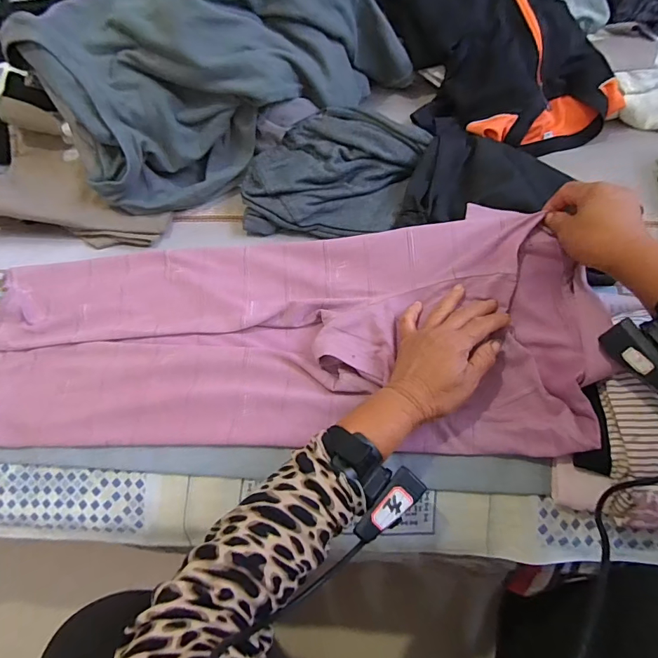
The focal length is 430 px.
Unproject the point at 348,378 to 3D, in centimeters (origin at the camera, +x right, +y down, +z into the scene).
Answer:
(2.2, 5.4, 45.3)

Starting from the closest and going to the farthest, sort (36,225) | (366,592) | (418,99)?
(36,225) < (418,99) < (366,592)

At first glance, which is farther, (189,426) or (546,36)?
(546,36)

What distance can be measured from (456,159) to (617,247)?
0.867 feet

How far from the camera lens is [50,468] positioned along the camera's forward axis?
0.476 meters

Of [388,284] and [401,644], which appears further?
[401,644]

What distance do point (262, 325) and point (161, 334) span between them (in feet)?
0.382

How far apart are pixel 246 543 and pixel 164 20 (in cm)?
58.1

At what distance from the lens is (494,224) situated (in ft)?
1.545

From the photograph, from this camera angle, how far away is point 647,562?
1.252 ft

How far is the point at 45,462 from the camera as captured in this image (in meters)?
0.475

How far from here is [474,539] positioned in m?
0.408

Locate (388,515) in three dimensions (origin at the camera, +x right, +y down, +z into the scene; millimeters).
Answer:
(51, 158, 354)

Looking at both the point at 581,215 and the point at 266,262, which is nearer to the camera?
the point at 581,215

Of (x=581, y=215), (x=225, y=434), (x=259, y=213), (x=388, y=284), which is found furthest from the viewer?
(x=259, y=213)

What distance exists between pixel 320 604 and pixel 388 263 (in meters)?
1.199

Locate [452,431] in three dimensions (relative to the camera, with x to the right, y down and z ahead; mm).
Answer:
(125, 104, 423)

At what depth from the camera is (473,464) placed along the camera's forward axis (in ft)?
1.360

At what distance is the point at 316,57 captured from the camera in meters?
0.598

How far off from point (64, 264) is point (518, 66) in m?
0.667

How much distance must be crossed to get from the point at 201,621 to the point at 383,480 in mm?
172

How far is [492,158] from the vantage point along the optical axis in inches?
21.24

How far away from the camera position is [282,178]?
56.0 cm
